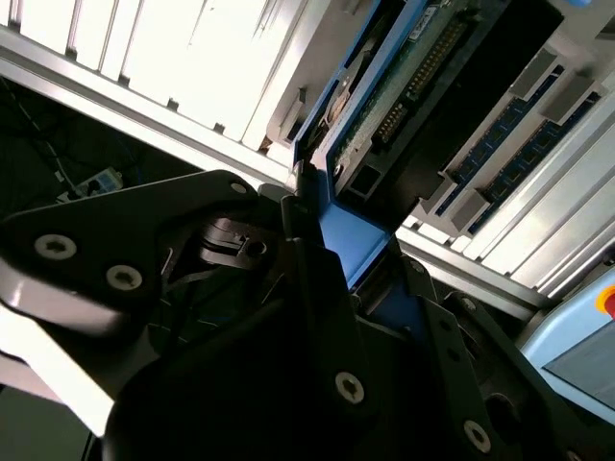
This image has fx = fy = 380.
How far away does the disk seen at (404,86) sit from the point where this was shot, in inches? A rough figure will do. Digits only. 5
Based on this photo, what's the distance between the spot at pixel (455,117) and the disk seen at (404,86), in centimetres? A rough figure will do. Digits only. 2
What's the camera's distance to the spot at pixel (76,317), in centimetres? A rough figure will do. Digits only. 6
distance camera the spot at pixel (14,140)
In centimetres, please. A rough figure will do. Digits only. 115
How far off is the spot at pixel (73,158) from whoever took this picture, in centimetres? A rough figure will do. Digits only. 118
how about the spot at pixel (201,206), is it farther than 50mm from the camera yes
